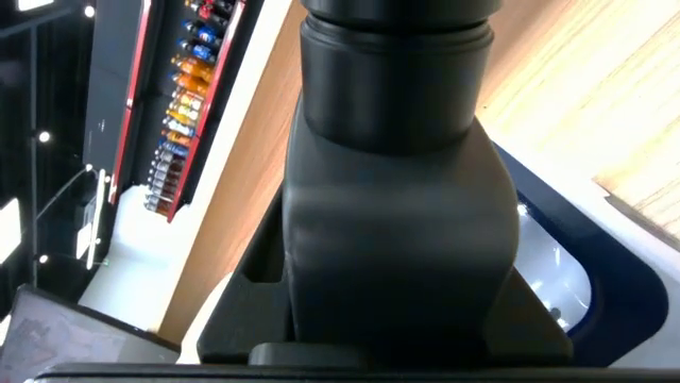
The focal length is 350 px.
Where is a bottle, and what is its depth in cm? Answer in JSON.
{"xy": [199, 49], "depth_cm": 171.0}
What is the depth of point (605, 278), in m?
0.096
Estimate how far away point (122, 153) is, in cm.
200.4
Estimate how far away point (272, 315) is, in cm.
7.7
